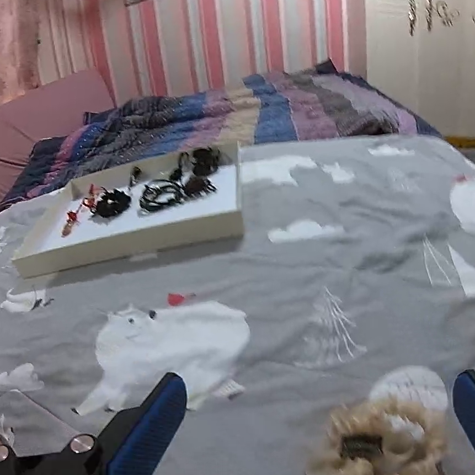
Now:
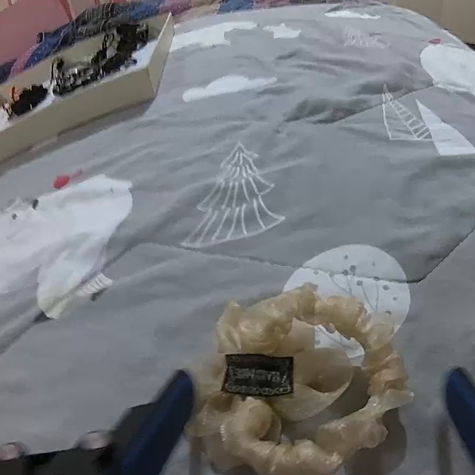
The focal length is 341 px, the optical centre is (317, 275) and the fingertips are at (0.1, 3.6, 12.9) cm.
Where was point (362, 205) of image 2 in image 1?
[415, 338]
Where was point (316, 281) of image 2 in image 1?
[390, 390]
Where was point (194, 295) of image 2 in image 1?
[310, 400]
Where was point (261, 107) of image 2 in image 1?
[336, 257]
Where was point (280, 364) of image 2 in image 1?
[374, 440]
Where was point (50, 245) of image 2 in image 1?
[179, 353]
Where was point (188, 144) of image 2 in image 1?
[284, 284]
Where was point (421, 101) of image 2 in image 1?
[452, 246]
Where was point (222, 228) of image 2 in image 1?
[323, 354]
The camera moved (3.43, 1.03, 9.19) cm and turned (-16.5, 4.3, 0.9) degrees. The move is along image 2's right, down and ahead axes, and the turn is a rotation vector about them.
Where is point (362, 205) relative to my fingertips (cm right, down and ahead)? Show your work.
Same point in image 1: (415, 338)
Lens distortion: too large to triangulate
Depth ~ 17.8 cm
Right of the camera = (x - centre x) * depth / focal length = (362 - 317) * 17.8 / 341 = 2.3 cm
Down from the camera = (y - centre y) * depth / focal length = (205 - 275) * 17.8 / 341 = -3.7 cm
From the fingertips = (right, down, depth) - fingertips = (2.3, -3.7, 17.8) - (0.1, 3.6, 12.9) = (2.2, -7.3, 4.9) cm
Between the fingers? no
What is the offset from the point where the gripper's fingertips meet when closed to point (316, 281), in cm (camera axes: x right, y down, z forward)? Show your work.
Same point in image 1: (390, 390)
Lens distortion: too large to triangulate
Depth ~ 15.3 cm
Right of the camera = (x - centre x) * depth / focal length = (316 - 317) * 15.3 / 341 = 0.0 cm
Down from the camera = (y - centre y) * depth / focal length = (281 - 275) * 15.3 / 341 = 0.3 cm
From the fingertips = (right, down, depth) - fingertips = (0.0, 0.3, 15.3) - (0.1, 3.6, 12.9) = (-0.1, -3.3, 2.4) cm
Between the fingers? no
